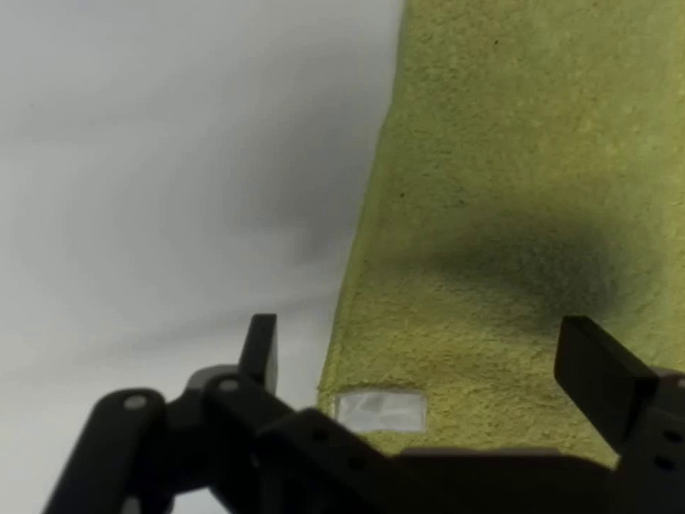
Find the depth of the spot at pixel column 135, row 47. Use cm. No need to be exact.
Approx. 19 centimetres.
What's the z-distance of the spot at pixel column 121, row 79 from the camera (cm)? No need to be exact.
Approx. 19 centimetres.
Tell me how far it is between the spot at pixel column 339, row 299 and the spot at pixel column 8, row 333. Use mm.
Approx. 138 millimetres.
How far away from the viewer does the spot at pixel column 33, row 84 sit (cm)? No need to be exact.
Approx. 19 centimetres.
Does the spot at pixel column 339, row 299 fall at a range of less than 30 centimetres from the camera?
Yes.
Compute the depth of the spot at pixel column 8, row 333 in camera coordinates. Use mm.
Approx. 211 millimetres.
